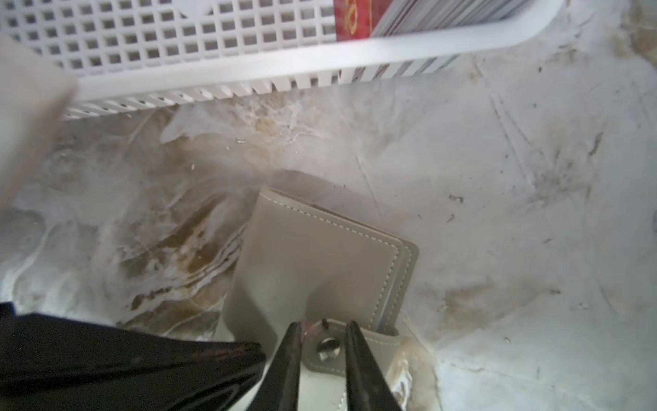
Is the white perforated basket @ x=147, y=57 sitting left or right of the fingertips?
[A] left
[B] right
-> [A] left
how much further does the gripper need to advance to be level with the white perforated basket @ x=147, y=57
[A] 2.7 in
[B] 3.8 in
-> [A] 2.7 in
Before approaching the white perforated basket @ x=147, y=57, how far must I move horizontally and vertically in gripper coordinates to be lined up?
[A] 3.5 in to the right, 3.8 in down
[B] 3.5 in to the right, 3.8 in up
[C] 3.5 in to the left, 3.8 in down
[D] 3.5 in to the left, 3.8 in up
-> [D] 3.5 in to the left, 3.8 in up
